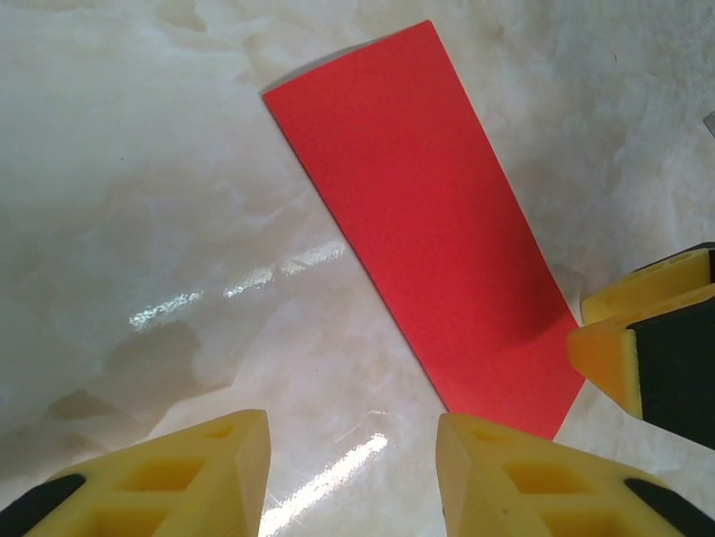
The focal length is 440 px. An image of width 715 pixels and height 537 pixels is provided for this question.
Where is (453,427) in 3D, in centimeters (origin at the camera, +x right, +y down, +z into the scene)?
(1.9, 2.9, 8.1)

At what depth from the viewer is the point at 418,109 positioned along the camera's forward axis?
183 millimetres

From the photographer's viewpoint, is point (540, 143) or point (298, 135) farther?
point (540, 143)

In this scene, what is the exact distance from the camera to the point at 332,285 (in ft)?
0.511

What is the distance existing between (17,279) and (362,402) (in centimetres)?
11.1

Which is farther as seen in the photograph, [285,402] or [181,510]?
[285,402]

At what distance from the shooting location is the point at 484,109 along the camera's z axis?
0.206 metres

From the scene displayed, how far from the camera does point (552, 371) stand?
0.218 m

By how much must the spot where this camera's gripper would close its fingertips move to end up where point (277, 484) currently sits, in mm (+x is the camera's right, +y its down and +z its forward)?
(-24, 34, 47)

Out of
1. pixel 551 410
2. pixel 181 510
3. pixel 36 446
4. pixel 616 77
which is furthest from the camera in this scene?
pixel 616 77

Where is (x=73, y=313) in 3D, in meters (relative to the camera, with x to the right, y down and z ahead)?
(-0.073, 0.011, 0.115)

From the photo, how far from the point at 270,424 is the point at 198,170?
8.3cm

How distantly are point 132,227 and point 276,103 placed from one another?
6.3 cm

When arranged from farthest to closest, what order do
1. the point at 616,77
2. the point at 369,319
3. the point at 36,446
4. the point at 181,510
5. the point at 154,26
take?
1. the point at 616,77
2. the point at 369,319
3. the point at 154,26
4. the point at 36,446
5. the point at 181,510

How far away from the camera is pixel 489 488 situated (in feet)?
0.203

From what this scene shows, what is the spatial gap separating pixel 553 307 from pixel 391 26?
153mm

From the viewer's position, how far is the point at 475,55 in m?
0.205

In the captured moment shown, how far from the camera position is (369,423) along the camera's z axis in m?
0.160

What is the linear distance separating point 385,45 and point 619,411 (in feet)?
0.760

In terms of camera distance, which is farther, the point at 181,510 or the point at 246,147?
the point at 246,147

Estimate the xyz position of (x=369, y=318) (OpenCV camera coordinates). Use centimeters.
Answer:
(0.7, 1.7, 16.3)

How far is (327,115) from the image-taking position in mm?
159

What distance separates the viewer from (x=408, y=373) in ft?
0.561

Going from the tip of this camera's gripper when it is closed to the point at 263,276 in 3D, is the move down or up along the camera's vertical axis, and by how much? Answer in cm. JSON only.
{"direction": "up", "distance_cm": 3.3}

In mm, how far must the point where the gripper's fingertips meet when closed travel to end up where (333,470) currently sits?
68

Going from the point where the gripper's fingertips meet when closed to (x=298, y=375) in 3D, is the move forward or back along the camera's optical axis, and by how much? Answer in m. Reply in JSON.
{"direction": "forward", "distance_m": 0.053}
